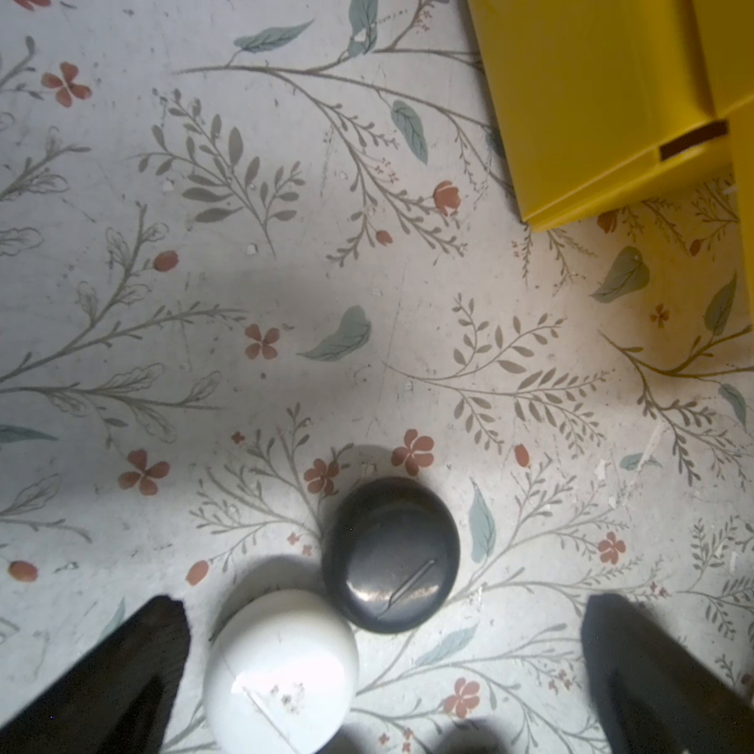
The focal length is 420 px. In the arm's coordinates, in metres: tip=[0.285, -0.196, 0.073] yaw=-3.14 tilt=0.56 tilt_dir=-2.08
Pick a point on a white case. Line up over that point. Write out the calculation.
White case: pixel (279, 673)
Spot straight below the gripper: (340, 547)
Gap right in the picture ≈ -0.020 m
Gap up in the picture ≈ -0.033 m
Picture right, in the arm's axes = (cos(yaw), sin(yaw)) = (cos(-3.14), sin(-3.14)) = (-1.000, -0.002)
Picture up, in the arm's axes = (-sin(yaw), cos(yaw)) = (0.002, -1.000)
Move = gap right · picture right + gap up · picture up = -0.020 · (-1.000, -0.002) + (-0.033) · (0.002, -1.000) = (0.020, 0.033) m
Target = tip + move = (0.285, -0.196) + (0.020, 0.033) = (0.305, -0.163) m
Length of the move = √(0.020² + 0.033²) = 0.039 m
Lined up before moving (within 0.02 m)? 0.039 ≥ 0.02, so no
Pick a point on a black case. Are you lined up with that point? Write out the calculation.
Black case: pixel (392, 555)
Spot straight below the gripper: (340, 547)
Gap right in the picture ≈ 0.017 m
Gap up in the picture ≈ -0.003 m
Picture right, in the arm's axes = (cos(yaw), sin(yaw)) = (cos(-3.14), sin(-3.14)) = (-1.000, -0.002)
Picture up, in the arm's axes = (-sin(yaw), cos(yaw)) = (0.002, -1.000)
Move = gap right · picture right + gap up · picture up = 0.017 · (-1.000, -0.002) + (-0.003) · (0.002, -1.000) = (-0.017, 0.003) m
Target = tip + move = (0.285, -0.196) + (-0.017, 0.003) = (0.268, -0.193) m
Length of the move = √((-0.017)² + 0.003²) = 0.017 m
Lined up (within 0.02 m)? 0.017 < 0.02, so yes
